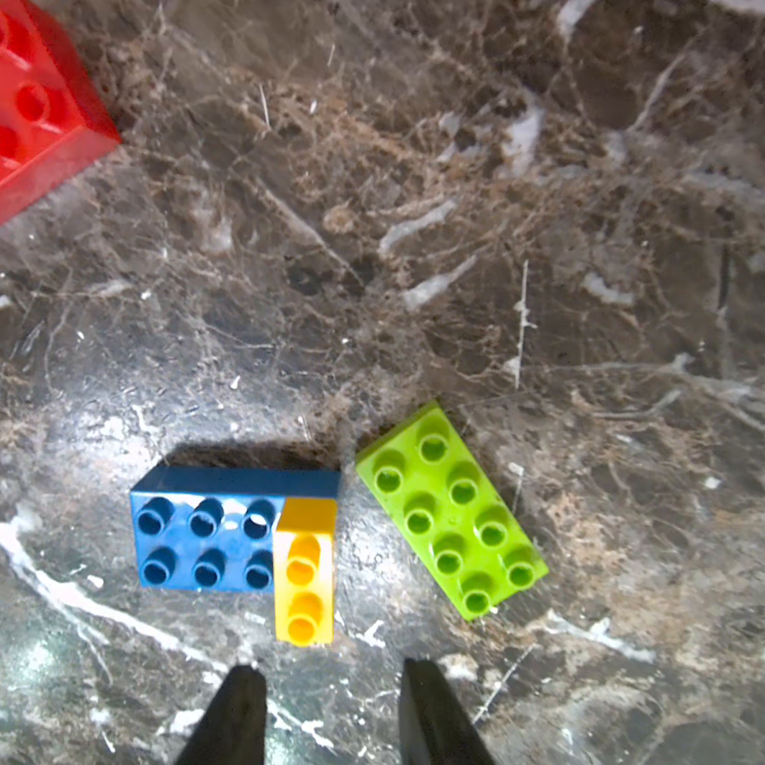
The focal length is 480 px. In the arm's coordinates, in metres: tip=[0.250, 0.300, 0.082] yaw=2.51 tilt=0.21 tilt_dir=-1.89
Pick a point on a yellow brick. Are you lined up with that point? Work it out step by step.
Yellow brick: at (304, 535)
Where the gripper would land: (350, 513)
Offset right in the picture: about -0.011 m
Offset up in the picture: about 0.012 m (measured parallel to the ground, though from here the point appears below the landing spot)
Picture right, in the arm's axes = (cos(yaw), sin(yaw)) = (cos(2.51), sin(2.51)) = (-0.807, 0.590)
Picture up, in the arm's axes = (-sin(yaw), cos(yaw)) = (-0.590, -0.807)
Move = offset right * picture right + offset up * picture up = -0.011 * (-0.807, 0.590) + 0.012 * (-0.590, -0.807) = (0.002, -0.016) m
New position = tip + move = (0.250, 0.300) + (0.002, -0.016) = (0.252, 0.284) m
Distance to move = sqrt(0.002^2 + (-0.016)^2) = 0.016 m
Lined up (within 0.02 m)? 0.016 < 0.02, so yes
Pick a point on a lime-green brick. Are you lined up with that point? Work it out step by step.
Lime-green brick: at (419, 470)
Where the gripper would land: (350, 513)
Offset right in the picture: about 0.021 m
Offset up in the picture: about 0.018 m
Picture right, in the arm's axes = (cos(yaw), sin(yaw)) = (cos(2.51), sin(2.51)) = (-0.807, 0.590)
Picture up, in the arm's axes = (-sin(yaw), cos(yaw)) = (-0.590, -0.807)
Move = offset right * picture right + offset up * picture up = 0.021 * (-0.807, 0.590) + 0.018 * (-0.590, -0.807) = (-0.028, -0.002) m
New position = tip + move = (0.250, 0.300) + (-0.028, -0.002) = (0.222, 0.298) m
Distance to move = sqrt((-0.028)^2 + (-0.002)^2) = 0.028 m
Lined up (within 0.02 m)? 0.028 >= 0.02, so no
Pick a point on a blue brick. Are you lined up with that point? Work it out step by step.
Blue brick: at (203, 512)
Where the gripper would land: (350, 513)
Offset right in the picture: about -0.043 m
Offset up in the picture: about 0.010 m
Picture right, in the arm's axes = (cos(yaw), sin(yaw)) = (cos(2.51), sin(2.51)) = (-0.807, 0.590)
Picture up, in the arm's axes = (-sin(yaw), cos(yaw)) = (-0.590, -0.807)
Move = offset right * picture right + offset up * picture up = -0.043 * (-0.807, 0.590) + 0.010 * (-0.590, -0.807) = (0.029, -0.033) m
New position = tip + move = (0.250, 0.300) + (0.029, -0.033) = (0.279, 0.267) m
Distance to move = sqrt(0.029^2 + (-0.033)^2) = 0.044 m
Lined up (within 0.02 m)? 0.044 >= 0.02, so no
